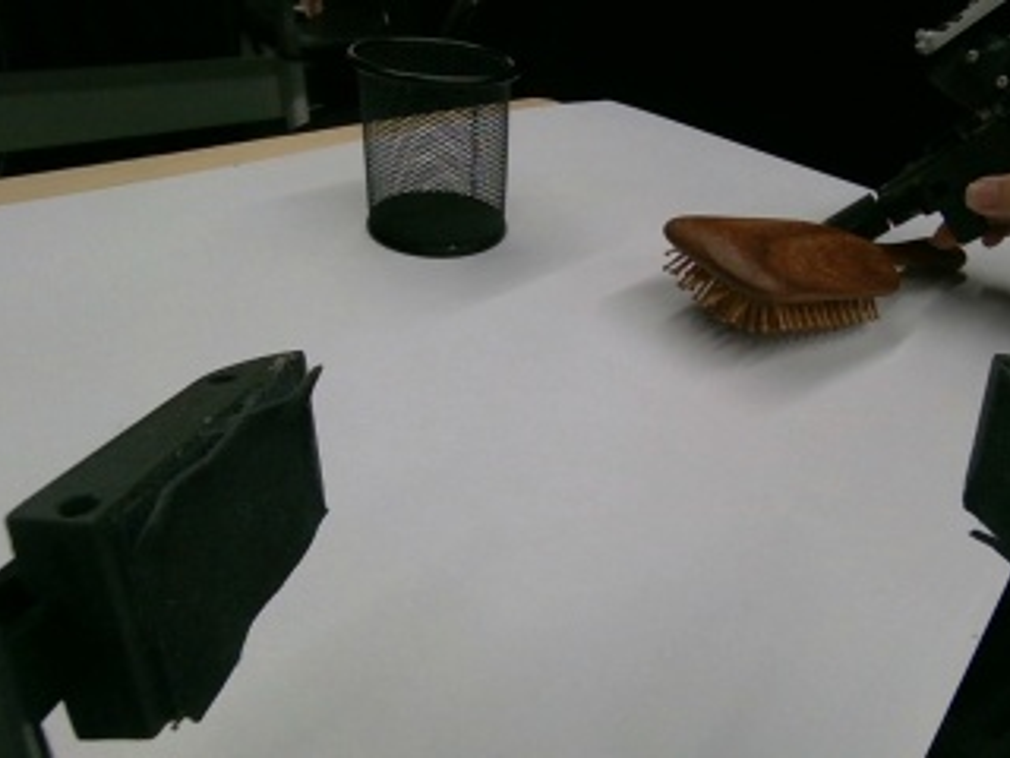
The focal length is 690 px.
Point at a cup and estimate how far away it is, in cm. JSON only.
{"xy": [433, 143], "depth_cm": 35.4}
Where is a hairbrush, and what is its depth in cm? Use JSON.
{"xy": [784, 260], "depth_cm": 33.6}
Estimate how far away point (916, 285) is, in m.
0.441
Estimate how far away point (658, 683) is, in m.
0.197
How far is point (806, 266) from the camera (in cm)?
34.1
